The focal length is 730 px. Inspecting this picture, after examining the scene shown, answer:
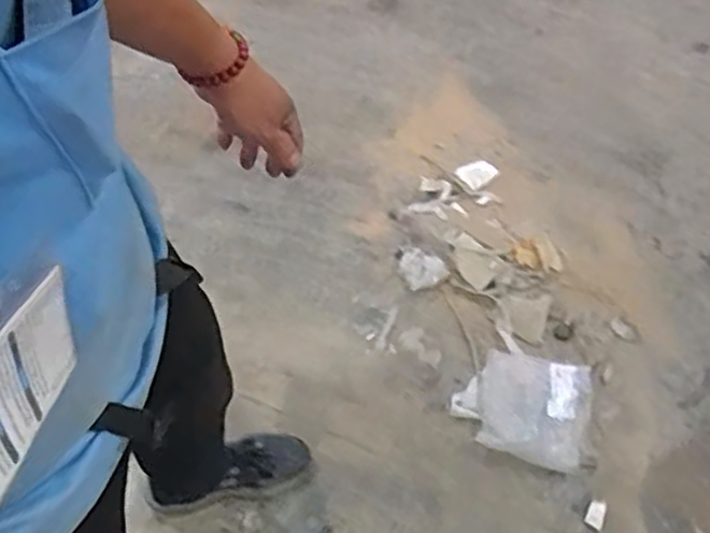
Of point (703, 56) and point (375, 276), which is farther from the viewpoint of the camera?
point (703, 56)

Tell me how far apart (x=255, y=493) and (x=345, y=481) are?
15.5 cm

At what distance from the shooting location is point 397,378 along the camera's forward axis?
1362 mm

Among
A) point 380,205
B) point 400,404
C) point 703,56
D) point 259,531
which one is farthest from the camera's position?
point 703,56

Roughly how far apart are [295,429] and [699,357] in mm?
790

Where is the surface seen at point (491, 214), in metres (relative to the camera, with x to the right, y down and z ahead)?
(0.300, -0.115, 1.608)

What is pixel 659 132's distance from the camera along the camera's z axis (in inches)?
70.46

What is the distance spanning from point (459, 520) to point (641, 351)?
50.2 cm

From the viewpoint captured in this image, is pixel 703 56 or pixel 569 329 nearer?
pixel 569 329

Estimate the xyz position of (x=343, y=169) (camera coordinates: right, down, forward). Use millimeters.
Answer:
(-26, -225, 1681)

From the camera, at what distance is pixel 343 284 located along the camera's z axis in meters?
1.513

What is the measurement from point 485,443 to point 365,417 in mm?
218

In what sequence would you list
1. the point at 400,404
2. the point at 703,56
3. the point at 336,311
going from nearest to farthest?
the point at 400,404 → the point at 336,311 → the point at 703,56

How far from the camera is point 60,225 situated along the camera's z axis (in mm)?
306

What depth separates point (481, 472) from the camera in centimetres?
125.6

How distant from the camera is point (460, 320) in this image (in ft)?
4.771

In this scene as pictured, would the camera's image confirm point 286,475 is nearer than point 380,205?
Yes

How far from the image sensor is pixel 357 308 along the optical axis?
4.828ft

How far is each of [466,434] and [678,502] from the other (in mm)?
369

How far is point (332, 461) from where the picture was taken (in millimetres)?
1276

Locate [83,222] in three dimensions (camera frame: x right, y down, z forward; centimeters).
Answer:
(-12.1, -1.9, 32.5)

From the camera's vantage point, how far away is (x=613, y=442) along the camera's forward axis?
1.304 metres

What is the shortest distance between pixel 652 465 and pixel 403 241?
64.2cm
